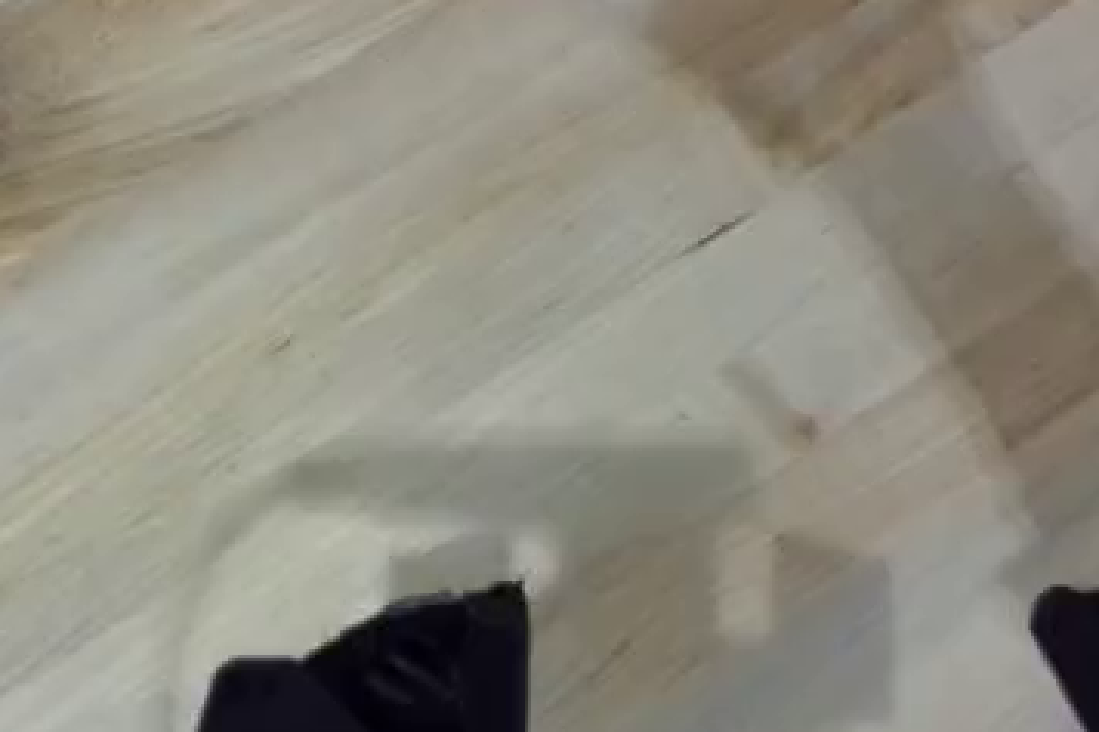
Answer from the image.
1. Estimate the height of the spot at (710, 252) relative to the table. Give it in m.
0.000
